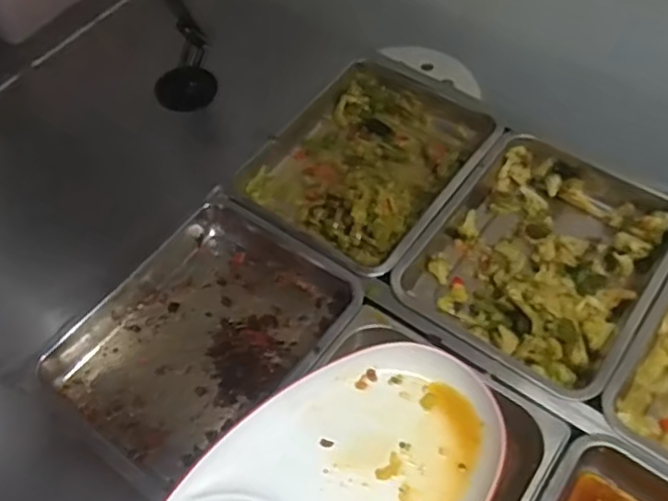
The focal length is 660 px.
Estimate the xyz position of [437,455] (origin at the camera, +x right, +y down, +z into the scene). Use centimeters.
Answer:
(8.3, 17.1, 55.4)

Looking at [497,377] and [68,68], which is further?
[68,68]

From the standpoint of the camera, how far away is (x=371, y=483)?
527 millimetres

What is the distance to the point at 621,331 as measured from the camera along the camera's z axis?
813 mm

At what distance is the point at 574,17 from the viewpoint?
1893 mm

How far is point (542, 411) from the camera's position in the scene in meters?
0.75

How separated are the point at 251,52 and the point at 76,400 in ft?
2.16

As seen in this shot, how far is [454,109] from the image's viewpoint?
3.473 ft

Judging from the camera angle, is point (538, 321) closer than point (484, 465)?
No

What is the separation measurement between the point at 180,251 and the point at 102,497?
32.5 centimetres

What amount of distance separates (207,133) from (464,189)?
0.47 metres

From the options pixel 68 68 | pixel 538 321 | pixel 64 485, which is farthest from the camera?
pixel 68 68

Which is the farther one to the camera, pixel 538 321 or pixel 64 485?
pixel 538 321

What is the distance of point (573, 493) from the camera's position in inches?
28.63

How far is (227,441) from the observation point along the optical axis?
0.49 meters

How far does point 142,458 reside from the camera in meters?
0.70

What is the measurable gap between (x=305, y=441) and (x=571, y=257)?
51.6cm

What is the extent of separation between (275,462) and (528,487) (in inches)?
12.34

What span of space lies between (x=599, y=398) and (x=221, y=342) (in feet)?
1.39

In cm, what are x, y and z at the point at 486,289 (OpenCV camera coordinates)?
(18.6, 5.1, 86.5)

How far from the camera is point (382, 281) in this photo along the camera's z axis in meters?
0.82

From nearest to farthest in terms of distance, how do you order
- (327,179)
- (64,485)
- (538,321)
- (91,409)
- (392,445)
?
(392,445)
(64,485)
(91,409)
(538,321)
(327,179)

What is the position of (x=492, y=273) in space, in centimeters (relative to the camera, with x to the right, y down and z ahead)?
(19.6, 3.1, 87.6)
